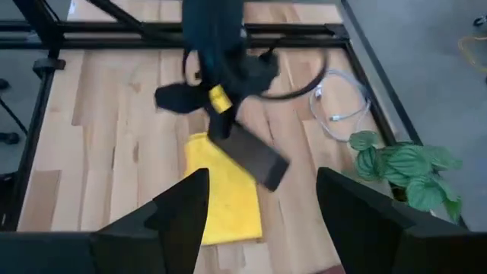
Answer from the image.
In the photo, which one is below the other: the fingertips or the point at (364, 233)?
the point at (364, 233)

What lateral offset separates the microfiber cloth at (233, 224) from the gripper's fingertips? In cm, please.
left: 2.4

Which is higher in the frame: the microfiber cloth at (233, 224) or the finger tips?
the finger tips

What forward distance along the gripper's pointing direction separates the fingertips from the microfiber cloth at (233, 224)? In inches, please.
10.0

